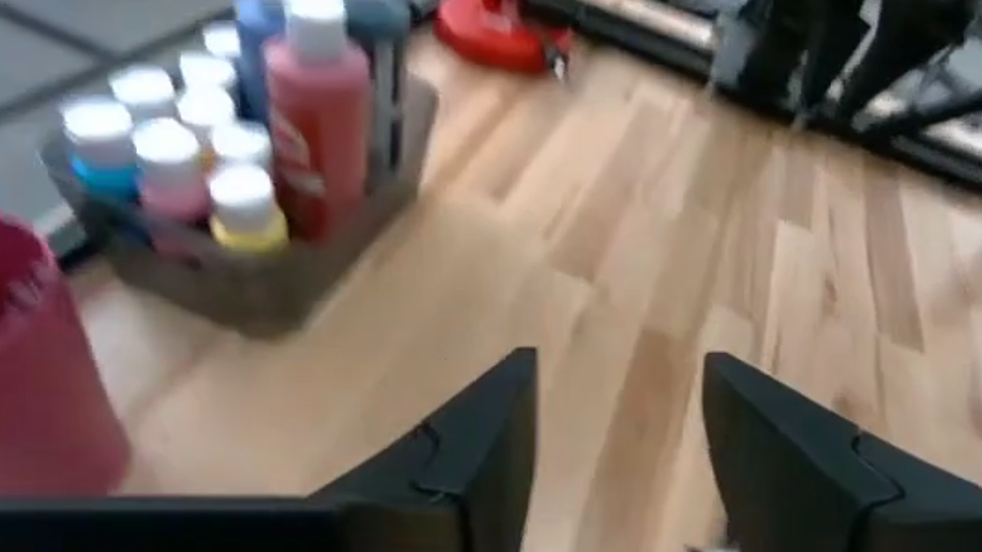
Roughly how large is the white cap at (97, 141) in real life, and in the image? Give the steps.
True size ≈ 3.5 cm
Endpoints: (97, 96), (97, 167)
Apparent size = 167 - 96 = 71 px
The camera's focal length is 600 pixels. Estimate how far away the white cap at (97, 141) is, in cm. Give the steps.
Depth = focal length · true size / apparent size = 600 · 3.5 / 71 = 29.6 cm
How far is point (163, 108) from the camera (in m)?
0.306
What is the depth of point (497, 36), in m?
0.612
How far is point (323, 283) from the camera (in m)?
0.357
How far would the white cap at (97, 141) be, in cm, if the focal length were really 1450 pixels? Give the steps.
Depth = focal length · true size / apparent size = 1450 · 3.5 / 71 = 71.5 cm
